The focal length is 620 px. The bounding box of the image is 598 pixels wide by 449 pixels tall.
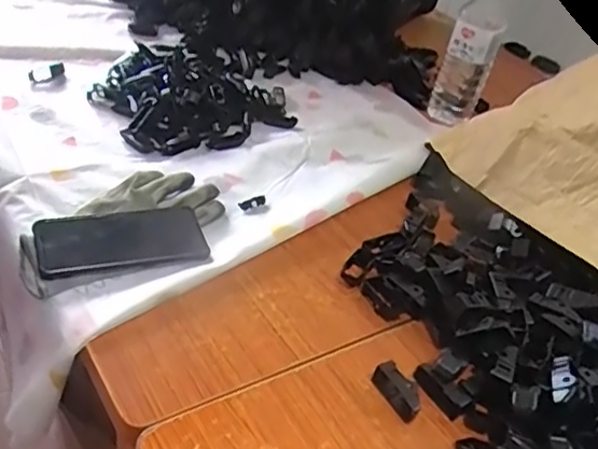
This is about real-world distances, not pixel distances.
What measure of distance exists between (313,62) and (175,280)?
54.2 centimetres

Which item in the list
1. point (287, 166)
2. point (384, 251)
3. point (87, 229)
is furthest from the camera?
point (287, 166)

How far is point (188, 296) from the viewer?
566mm

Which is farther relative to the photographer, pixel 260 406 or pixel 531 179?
pixel 531 179

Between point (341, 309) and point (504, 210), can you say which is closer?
point (341, 309)

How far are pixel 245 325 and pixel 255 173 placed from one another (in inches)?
9.37

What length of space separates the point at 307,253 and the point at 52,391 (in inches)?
11.04

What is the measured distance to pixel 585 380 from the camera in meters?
0.527

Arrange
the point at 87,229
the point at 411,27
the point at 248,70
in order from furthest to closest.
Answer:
1. the point at 411,27
2. the point at 248,70
3. the point at 87,229

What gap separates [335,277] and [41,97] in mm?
453

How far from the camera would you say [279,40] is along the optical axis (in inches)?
39.23

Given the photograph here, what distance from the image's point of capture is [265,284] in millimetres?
603

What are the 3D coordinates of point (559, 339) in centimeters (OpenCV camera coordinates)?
(23.0, 10.2, 56.2)

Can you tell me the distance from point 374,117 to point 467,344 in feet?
1.404

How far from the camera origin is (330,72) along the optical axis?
999 millimetres

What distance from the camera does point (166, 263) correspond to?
1.929 ft

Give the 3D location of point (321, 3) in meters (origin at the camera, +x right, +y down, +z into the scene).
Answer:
(0.036, -0.359, 1.018)

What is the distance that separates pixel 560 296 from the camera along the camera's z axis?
1.975 feet

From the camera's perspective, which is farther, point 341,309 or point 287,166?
point 287,166

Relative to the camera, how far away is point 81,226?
0.589 meters

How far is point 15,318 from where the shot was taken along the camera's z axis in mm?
590

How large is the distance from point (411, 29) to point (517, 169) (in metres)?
0.589

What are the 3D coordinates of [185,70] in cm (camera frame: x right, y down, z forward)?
(-15.9, -21.6, 86.4)
